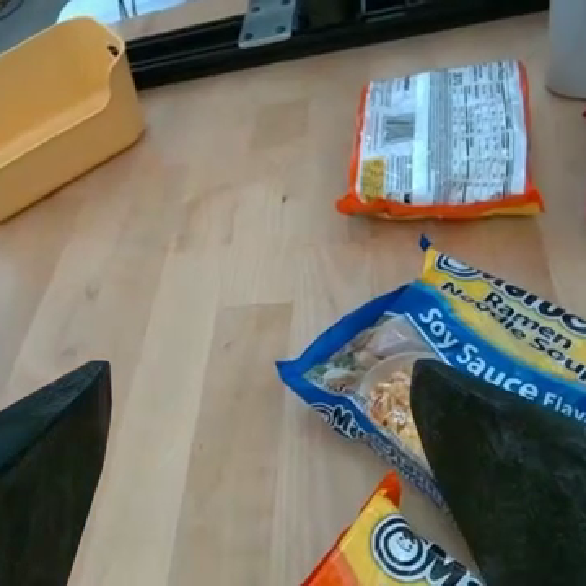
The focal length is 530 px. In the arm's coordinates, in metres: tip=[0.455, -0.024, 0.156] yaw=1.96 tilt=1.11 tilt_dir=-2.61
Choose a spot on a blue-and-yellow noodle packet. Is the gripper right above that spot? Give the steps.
Blue-and-yellow noodle packet: pixel (461, 318)
Where the gripper would land: (334, 561)
Gap right in the image: about 0.067 m
Gap up in the image: about 0.083 m
Image right, in the arm's axes = (cos(yaw), sin(yaw)) = (cos(1.96), sin(1.96)) = (-0.379, 0.925)
Image up, in the arm's axes = (-sin(yaw), cos(yaw)) = (-0.925, -0.379)
Move = gap right * image right + gap up * image up = 0.067 * (-0.379, 0.925) + 0.083 * (-0.925, -0.379) = (-0.102, 0.031) m
Goal = tip + move = (0.455, -0.024) + (-0.102, 0.031) = (0.353, 0.007) m
Length of the move = sqrt((-0.102)^2 + 0.031^2) = 0.107 m
Lined up (within 0.02 m)? 0.107 >= 0.02, so no
